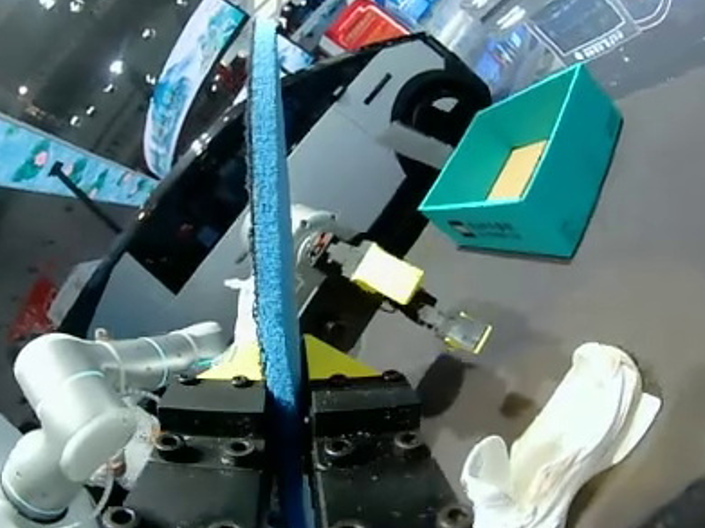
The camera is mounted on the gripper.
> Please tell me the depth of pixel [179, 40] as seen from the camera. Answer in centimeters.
It's 562.9 centimeters away.
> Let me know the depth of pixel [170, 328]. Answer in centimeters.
Around 255.9 centimeters.
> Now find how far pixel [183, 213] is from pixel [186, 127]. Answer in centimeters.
About 431.0 centimeters apart.
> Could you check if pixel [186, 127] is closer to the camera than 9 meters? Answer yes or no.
Yes
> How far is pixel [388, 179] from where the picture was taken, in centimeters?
It's about 286.4 centimeters away.
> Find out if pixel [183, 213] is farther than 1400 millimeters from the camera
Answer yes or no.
Yes
